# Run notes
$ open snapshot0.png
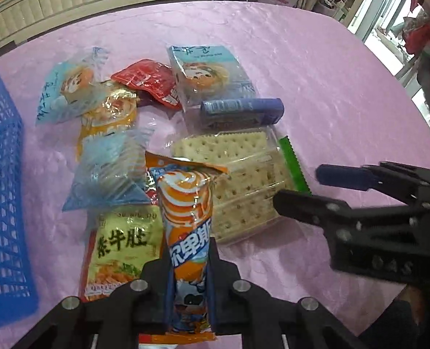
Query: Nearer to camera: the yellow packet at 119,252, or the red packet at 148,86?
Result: The yellow packet is in front.
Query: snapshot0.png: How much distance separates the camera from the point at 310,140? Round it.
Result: The point at 310,140 sits about 0.23 m away.
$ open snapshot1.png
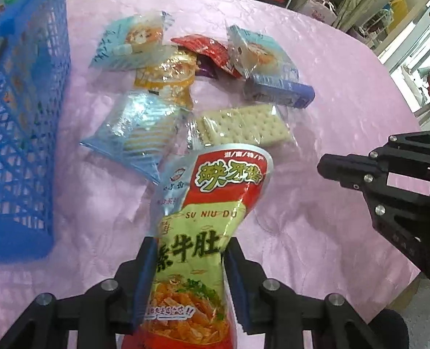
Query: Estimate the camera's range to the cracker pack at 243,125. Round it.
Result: Estimated at 0.19 m.
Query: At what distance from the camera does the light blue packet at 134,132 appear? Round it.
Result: 0.17 m, roughly.
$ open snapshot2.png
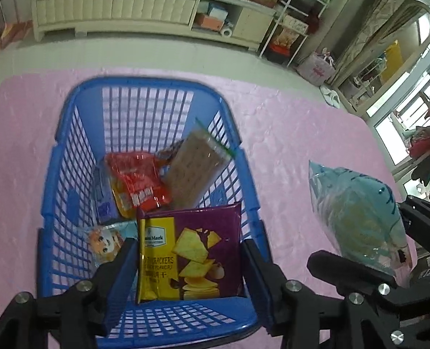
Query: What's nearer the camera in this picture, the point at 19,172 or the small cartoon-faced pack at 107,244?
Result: The small cartoon-faced pack at 107,244, I think.
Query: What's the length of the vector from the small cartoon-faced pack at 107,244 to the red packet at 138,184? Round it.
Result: I get 0.08 m.
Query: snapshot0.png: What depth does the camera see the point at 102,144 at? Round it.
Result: About 0.16 m.
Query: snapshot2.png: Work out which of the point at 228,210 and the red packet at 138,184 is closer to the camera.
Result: It's the point at 228,210.
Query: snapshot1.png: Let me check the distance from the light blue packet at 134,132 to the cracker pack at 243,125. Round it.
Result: About 0.09 m, straight-line.
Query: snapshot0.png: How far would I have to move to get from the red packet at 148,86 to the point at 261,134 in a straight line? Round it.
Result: Somewhere around 0.12 m.
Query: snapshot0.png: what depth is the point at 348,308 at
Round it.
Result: Roughly 0.16 m from the viewpoint.
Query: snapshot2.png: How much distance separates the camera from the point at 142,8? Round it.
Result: Estimated at 1.08 m.
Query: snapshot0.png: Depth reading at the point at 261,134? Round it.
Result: 0.18 m from the camera.
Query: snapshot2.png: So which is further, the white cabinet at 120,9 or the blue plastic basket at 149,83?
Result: The farther one is the white cabinet.
